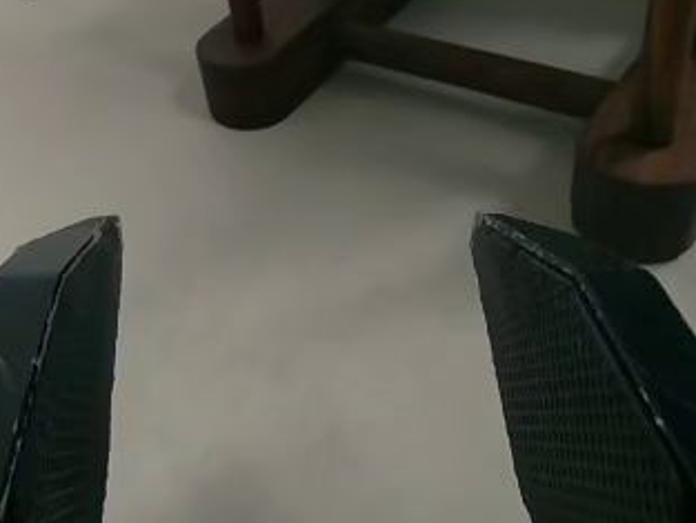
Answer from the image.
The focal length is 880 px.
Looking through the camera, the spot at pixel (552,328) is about 85 millimeters away.
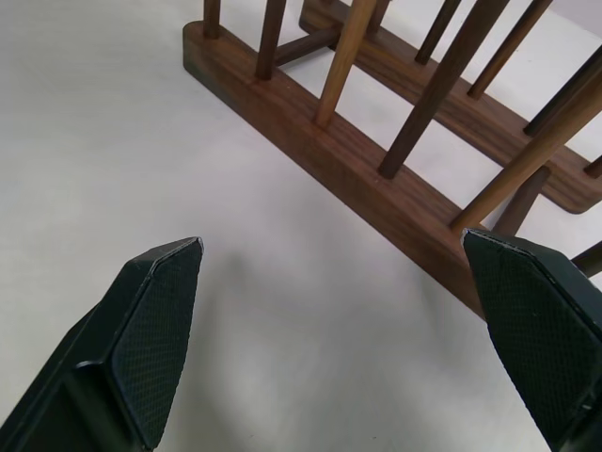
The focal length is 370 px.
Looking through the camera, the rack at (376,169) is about 160 millimeters away.
